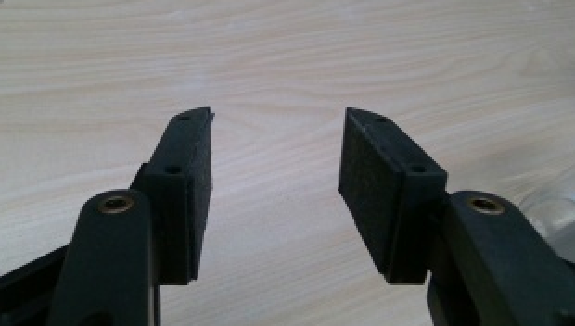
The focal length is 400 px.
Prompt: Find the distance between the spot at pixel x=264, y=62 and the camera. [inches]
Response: From where the picture was taken, the spot at pixel x=264, y=62 is about 11.1 inches away.

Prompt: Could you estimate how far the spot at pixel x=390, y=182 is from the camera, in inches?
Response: The range from the camera to the spot at pixel x=390, y=182 is 3.3 inches.

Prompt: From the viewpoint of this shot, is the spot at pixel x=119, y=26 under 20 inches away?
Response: Yep

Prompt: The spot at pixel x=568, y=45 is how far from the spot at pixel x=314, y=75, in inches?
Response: The distance separating the spot at pixel x=314, y=75 and the spot at pixel x=568, y=45 is roughly 11.9 inches.

